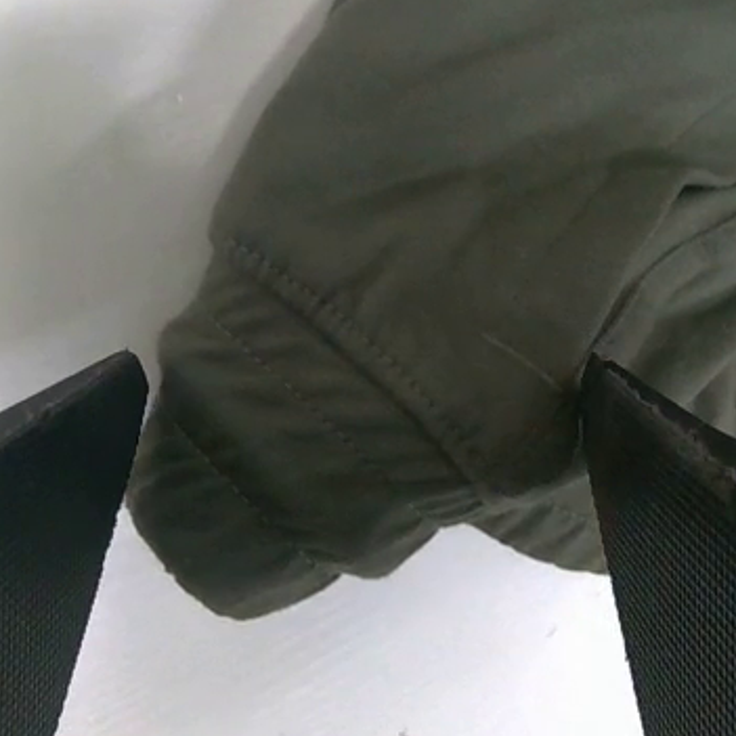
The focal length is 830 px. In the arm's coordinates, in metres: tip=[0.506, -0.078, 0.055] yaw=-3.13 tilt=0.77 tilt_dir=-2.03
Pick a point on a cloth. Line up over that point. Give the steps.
Cloth: pixel (676, 84)
Spot straight below the gripper: (356, 368)
Offset right in the picture ~ 0.071 m
Offset up in the picture ~ 0.050 m
Picture right, in the arm's axes = (cos(yaw), sin(yaw)) = (cos(-3.13), sin(-3.13)) = (-1.000, -0.012)
Picture up, in the arm's axes = (-sin(yaw), cos(yaw)) = (0.012, -1.000)
Move = offset right * picture right + offset up * picture up = 0.071 * (-1.000, -0.012) + 0.050 * (0.012, -1.000) = (-0.070, -0.051) m
New position = tip + move = (0.506, -0.078) + (-0.070, -0.051) = (0.436, -0.129) m
Length of the move = sqrt((-0.070)**2 + (-0.051)**2) = 0.087 m
Lined up before the move (within 0.02 m)? 0.087 >= 0.02, so no
